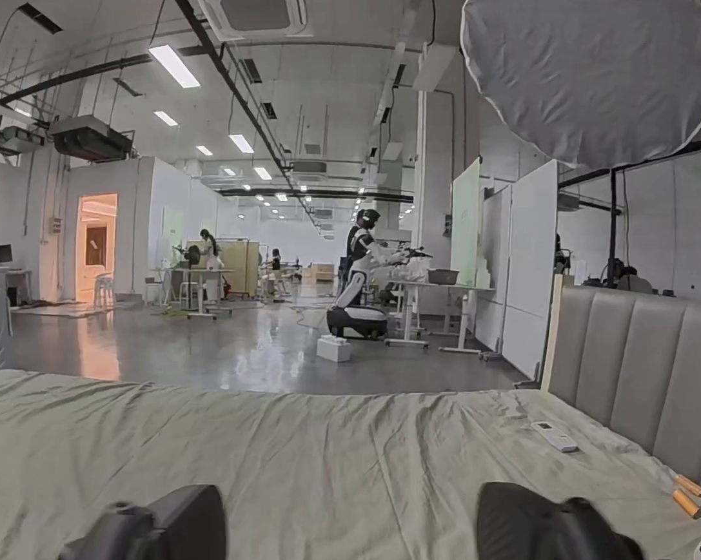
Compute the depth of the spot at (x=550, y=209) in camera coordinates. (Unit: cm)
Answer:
Around 248.1 centimeters.
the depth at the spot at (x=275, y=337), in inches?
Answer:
About 166.2 inches.
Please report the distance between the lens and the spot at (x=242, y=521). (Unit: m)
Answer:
Approximately 0.419 meters.
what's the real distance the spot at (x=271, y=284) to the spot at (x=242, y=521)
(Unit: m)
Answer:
Around 6.702 meters, point to point.
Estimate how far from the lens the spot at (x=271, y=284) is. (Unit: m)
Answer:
Its depth is about 6.976 meters.
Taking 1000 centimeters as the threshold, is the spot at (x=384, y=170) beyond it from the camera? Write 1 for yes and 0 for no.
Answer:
0
